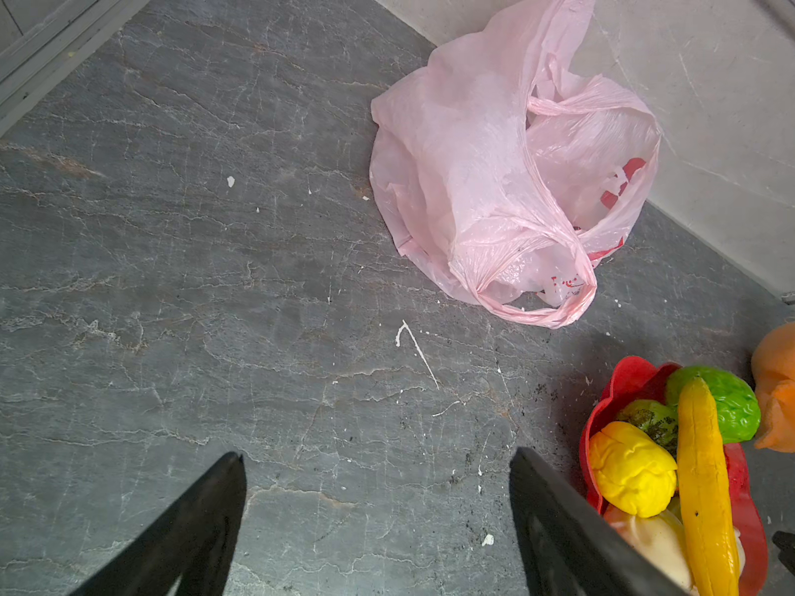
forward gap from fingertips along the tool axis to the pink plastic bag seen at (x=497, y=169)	20cm.
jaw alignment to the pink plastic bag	Right: 9cm and up: 5cm.
